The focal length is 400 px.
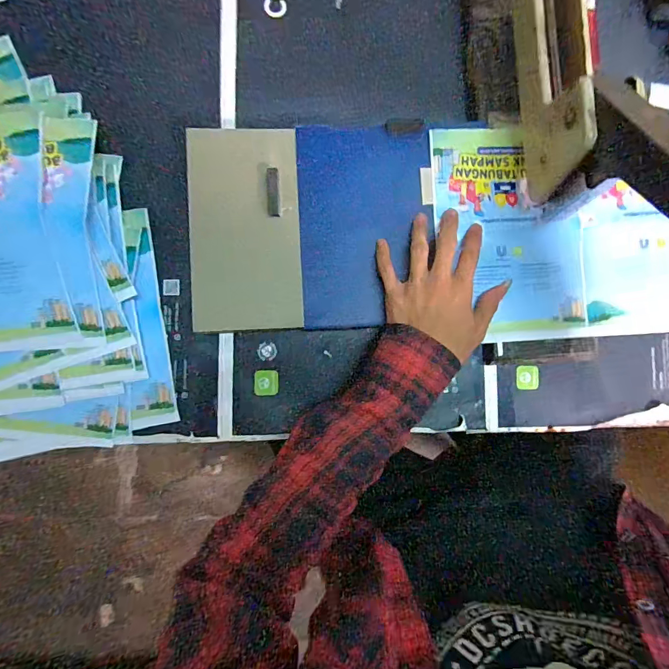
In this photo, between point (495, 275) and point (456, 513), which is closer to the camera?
point (495, 275)

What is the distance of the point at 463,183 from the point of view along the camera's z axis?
40.1 centimetres

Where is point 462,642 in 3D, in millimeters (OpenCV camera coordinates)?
(103, 241, 310)

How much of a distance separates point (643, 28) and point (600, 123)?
0.32 m

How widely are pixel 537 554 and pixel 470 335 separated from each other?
22.7 centimetres

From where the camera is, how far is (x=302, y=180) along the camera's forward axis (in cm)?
41.0

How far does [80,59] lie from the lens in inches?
18.06

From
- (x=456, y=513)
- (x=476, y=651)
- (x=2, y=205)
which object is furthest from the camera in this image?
(x=456, y=513)

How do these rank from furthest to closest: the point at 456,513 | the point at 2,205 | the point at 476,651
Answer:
the point at 456,513
the point at 2,205
the point at 476,651

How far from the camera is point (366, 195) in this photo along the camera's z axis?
1.339 ft

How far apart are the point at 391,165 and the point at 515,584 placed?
42.4cm

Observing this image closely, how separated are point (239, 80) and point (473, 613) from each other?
0.57m

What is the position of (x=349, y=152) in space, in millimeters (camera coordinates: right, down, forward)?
(18, -189, 410)

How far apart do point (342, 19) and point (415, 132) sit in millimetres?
174

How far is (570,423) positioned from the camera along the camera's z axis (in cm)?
41.1

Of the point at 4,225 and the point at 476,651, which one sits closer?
the point at 476,651

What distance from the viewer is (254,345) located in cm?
43.0

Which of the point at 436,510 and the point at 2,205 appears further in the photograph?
the point at 436,510

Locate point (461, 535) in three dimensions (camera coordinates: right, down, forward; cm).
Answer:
(13.7, 21.2, 41.7)

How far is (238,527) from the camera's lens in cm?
31.3

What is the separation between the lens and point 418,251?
37.9 centimetres

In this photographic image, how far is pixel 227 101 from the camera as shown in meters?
0.44

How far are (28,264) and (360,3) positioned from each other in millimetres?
441
